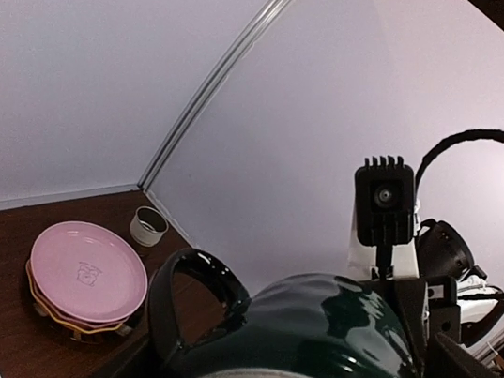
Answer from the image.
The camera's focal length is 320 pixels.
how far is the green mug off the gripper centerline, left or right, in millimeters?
It comes to 5 millimetres right.
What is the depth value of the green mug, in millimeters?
Looks like 68 millimetres.
